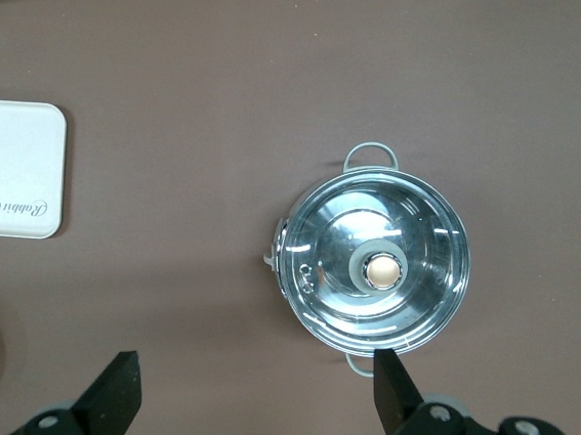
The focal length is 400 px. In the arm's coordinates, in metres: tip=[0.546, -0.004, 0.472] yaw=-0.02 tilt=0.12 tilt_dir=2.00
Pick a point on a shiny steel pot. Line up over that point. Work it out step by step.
Shiny steel pot: pixel (368, 259)
Where the gripper would land: (286, 254)
Gap right in the image ~ 0.097 m
Gap up in the image ~ 0.000 m
Image right, in the arm's axes = (cos(yaw), sin(yaw)) = (cos(-0.02), sin(-0.02)) = (1.000, -0.020)
Image up, in the arm's axes = (-sin(yaw), cos(yaw)) = (0.020, 1.000)
Move = gap right * image right + gap up * image up = 0.097 * (1.000, -0.020) + 0.000 * (0.020, 1.000) = (0.097, -0.002) m
Target = tip + move = (0.546, -0.004) + (0.097, -0.002) = (0.643, -0.006) m
Length of the move = sqrt(0.097**2 + (-0.002)**2) = 0.097 m
Lined up to begin with (within 0.02 m)? 0.097 >= 0.02, so no
